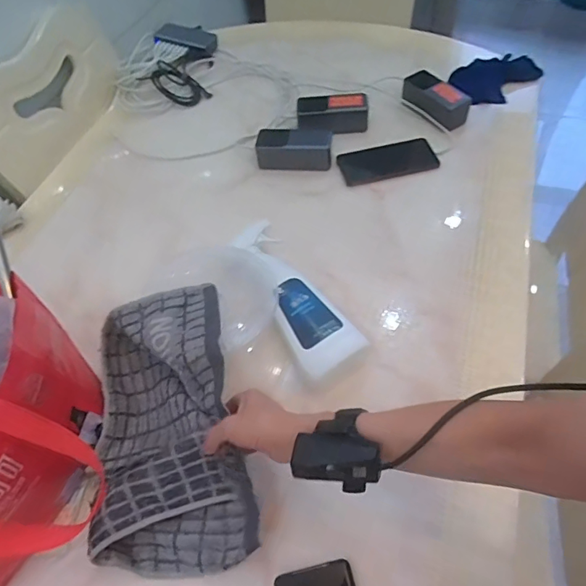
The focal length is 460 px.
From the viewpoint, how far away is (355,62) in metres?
1.037

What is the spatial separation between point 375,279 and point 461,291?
120 millimetres

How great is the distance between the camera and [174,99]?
984mm

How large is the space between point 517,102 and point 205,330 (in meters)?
0.778

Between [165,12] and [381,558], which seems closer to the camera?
[381,558]

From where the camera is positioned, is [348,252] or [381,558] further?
[348,252]

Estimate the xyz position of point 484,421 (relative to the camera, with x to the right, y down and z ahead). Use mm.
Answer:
(147, 98, 355)

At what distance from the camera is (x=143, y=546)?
0.489 m

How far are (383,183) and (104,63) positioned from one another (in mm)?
692

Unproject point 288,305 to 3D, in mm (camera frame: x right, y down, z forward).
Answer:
(-5, 16, 606)

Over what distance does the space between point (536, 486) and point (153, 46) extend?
45.29 inches

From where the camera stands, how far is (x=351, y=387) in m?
0.591

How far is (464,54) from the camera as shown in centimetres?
95.5

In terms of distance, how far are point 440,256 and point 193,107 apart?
614 millimetres

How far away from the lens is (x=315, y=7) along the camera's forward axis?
1.404 m

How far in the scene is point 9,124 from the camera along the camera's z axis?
863mm

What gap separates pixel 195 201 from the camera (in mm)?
809

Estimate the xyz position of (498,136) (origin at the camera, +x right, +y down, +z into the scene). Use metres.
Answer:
(0.389, -0.297, 0.879)

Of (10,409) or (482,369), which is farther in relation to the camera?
(482,369)

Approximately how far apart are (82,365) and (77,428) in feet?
0.297

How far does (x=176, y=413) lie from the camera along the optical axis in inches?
21.05

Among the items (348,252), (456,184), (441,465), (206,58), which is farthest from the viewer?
(206,58)

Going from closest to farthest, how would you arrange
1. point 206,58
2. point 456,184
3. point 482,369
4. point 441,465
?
point 441,465
point 482,369
point 456,184
point 206,58
